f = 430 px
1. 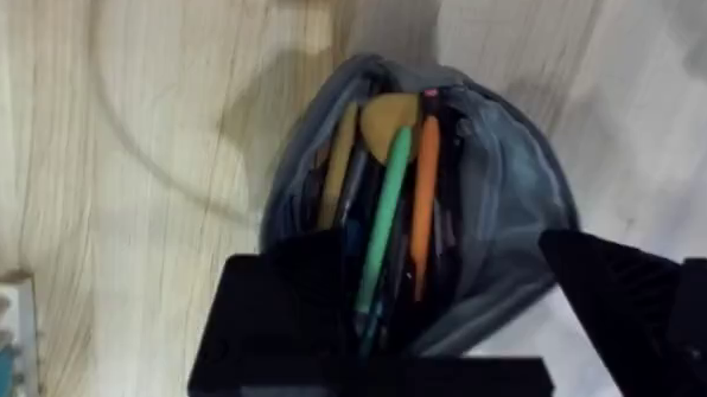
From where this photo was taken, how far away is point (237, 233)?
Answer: 11.1 inches
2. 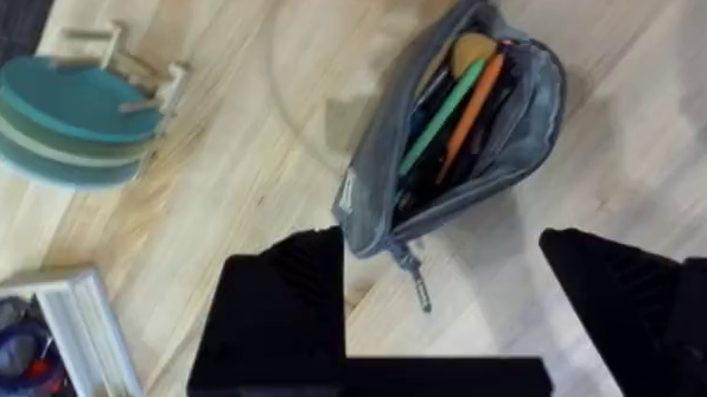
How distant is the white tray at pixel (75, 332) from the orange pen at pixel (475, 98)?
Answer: 19.4 inches
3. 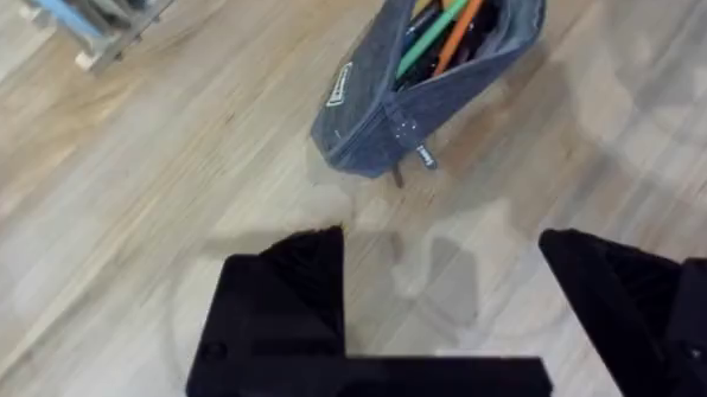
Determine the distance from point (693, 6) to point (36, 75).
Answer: 25.9 inches
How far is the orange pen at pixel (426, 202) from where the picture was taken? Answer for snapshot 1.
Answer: 9.1 inches
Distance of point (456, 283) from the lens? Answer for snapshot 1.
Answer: 9.5 inches
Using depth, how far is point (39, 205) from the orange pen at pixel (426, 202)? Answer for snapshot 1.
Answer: 9.4 inches
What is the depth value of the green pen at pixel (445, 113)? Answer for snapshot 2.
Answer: 14.0 inches
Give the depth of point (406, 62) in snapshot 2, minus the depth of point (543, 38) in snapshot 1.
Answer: 5.2 inches
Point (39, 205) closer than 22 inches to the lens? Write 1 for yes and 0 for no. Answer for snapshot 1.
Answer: 1
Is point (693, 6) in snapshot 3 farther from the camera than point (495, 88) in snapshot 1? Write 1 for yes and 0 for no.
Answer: 1
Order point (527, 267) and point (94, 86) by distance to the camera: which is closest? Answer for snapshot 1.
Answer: point (527, 267)
